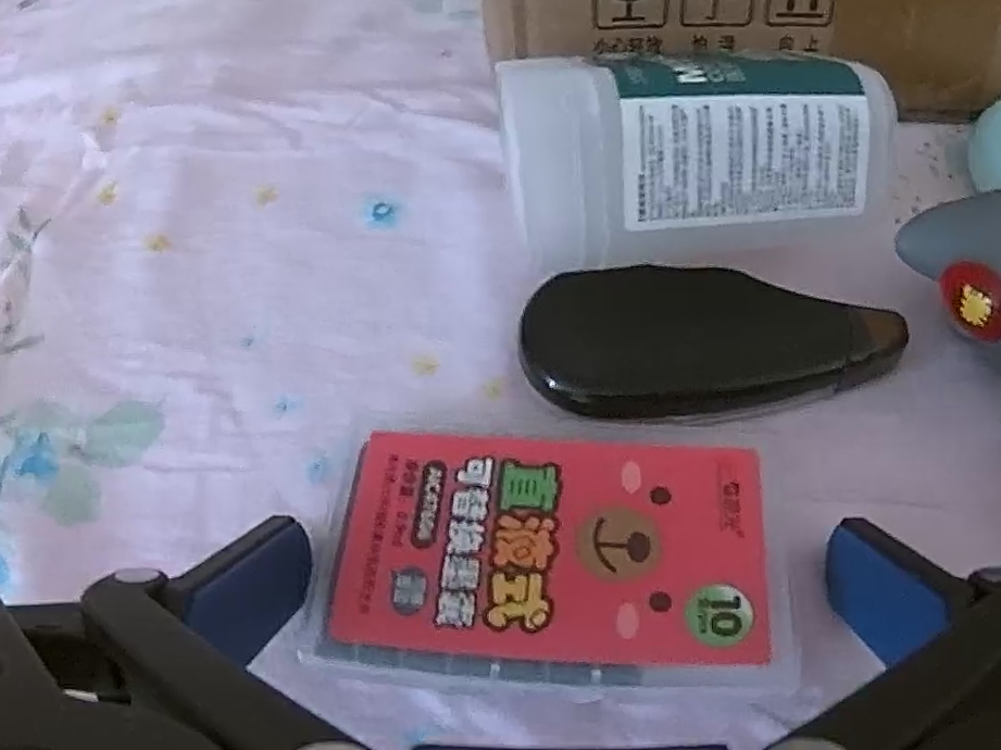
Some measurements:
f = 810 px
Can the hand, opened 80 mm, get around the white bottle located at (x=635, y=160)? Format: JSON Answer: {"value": true}
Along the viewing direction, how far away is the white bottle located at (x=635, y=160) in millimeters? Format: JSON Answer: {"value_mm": 154}
